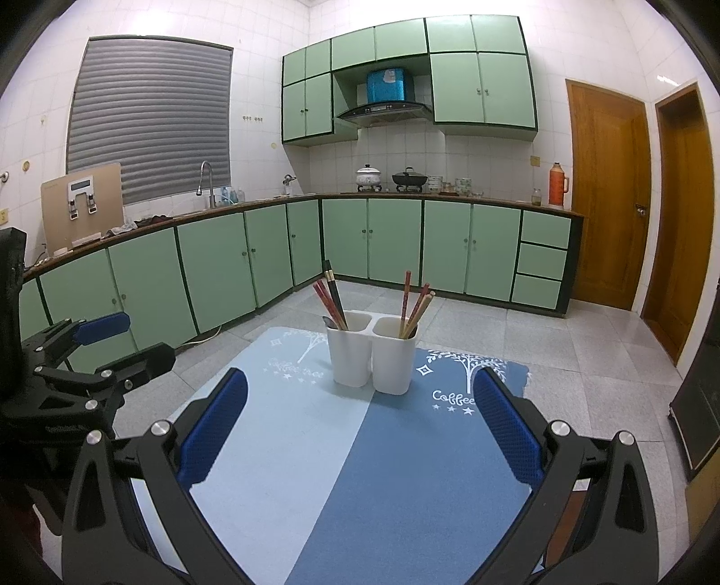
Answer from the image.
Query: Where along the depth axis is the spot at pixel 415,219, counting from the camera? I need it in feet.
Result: I'd estimate 6.6 feet.
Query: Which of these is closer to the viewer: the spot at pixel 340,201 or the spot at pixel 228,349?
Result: The nearer one is the spot at pixel 228,349.
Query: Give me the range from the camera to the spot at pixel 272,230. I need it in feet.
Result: The spot at pixel 272,230 sits about 6.3 feet away.
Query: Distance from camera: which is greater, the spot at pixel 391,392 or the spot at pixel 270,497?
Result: The spot at pixel 391,392 is deeper.
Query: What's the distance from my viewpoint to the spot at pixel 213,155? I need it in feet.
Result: 6.0 feet from the camera.
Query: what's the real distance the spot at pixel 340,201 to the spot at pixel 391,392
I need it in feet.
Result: About 6.8 feet, straight-line.
